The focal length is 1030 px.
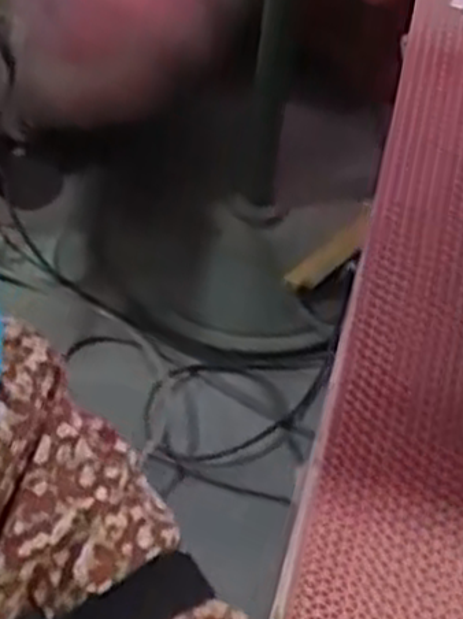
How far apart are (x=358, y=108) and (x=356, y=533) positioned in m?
0.961

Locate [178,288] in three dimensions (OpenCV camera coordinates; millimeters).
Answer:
(-68, -27, 1320)

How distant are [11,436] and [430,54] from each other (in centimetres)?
37.6

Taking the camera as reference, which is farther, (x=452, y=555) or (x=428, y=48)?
(x=428, y=48)

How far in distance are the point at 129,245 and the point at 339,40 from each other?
382 millimetres

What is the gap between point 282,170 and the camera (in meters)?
1.370

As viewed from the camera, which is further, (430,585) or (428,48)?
(428,48)

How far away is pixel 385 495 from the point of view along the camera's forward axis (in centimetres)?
47.6

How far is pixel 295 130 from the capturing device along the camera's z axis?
1.371m

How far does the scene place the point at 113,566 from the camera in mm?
333

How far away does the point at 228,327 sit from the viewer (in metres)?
1.286

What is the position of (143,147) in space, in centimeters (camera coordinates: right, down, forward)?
(-11.8, -21.6, 137.4)

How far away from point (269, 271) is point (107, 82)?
0.313 meters

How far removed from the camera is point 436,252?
1.841 feet

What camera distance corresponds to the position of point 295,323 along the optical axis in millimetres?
1269

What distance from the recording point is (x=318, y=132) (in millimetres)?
1357

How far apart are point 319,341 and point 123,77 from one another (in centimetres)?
39.3

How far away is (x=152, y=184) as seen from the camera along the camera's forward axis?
1373 mm

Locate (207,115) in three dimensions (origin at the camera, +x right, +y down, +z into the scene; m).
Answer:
(-0.032, -0.256, 1.363)

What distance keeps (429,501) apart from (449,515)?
11 millimetres
